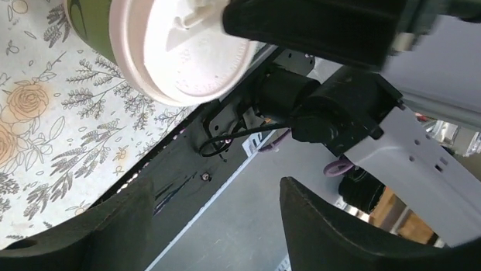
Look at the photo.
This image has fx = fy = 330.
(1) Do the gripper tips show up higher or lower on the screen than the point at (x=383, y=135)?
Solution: lower
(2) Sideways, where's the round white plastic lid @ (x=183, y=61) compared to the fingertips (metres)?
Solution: 0.018 m left
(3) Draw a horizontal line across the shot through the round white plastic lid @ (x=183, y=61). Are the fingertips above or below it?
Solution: below
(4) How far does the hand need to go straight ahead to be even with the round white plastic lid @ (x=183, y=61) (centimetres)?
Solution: 5.9 cm
